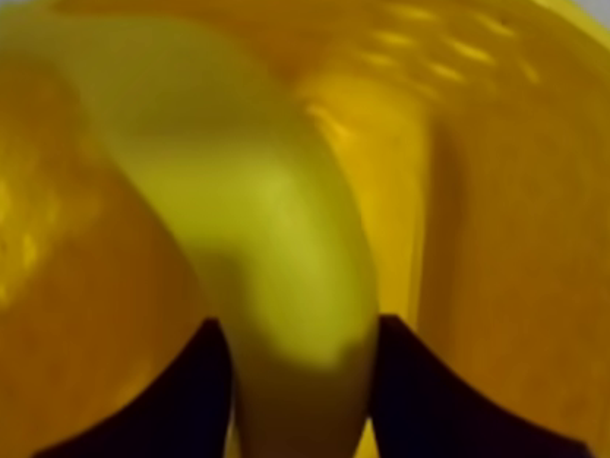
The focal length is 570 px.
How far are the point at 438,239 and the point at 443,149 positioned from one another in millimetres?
37

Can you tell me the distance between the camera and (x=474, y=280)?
221 mm

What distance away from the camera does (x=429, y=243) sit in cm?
22.9

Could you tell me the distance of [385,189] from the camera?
229 mm

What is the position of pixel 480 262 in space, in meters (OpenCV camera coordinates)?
(0.070, 0.013, 0.220)

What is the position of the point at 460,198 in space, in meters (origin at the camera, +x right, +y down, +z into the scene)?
(0.063, -0.012, 0.224)

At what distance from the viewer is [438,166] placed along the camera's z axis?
227 millimetres

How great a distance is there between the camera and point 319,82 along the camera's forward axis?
0.224m

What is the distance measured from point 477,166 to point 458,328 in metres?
0.067

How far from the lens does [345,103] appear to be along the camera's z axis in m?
0.226

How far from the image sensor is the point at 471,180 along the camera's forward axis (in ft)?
0.729

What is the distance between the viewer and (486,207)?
220 mm

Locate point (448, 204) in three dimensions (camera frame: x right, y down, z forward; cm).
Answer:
(5.8, -1.0, 22.5)

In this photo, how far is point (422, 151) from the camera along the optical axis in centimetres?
22.7
